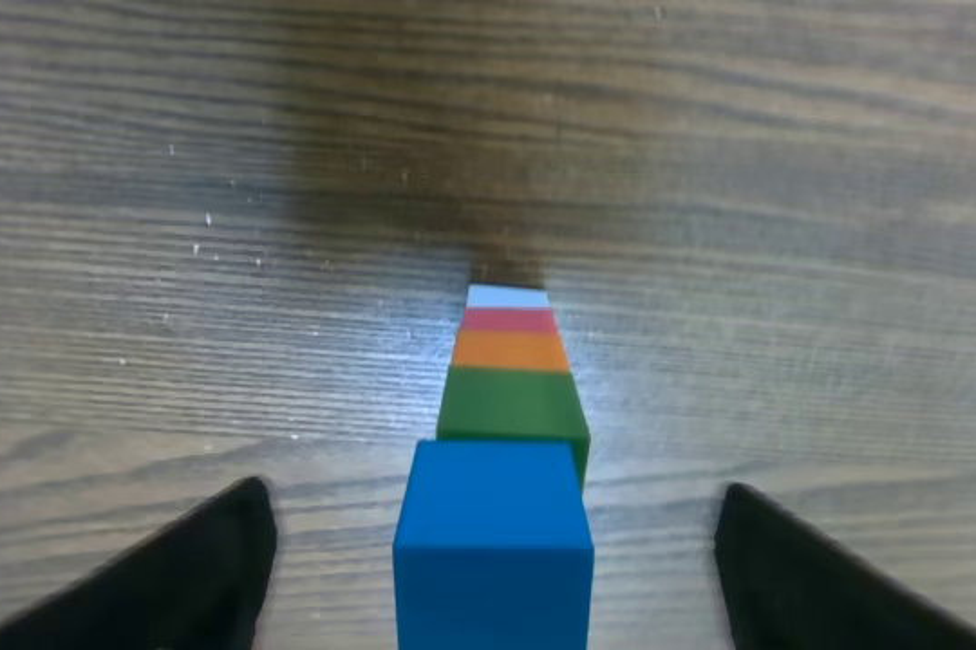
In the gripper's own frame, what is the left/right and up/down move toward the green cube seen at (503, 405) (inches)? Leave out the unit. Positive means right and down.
(+0.1, -0.4)

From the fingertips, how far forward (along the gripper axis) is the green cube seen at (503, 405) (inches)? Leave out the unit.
0.7

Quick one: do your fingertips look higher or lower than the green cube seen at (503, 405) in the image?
lower

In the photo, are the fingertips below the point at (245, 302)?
yes

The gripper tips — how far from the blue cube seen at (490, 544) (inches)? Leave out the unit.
0.9

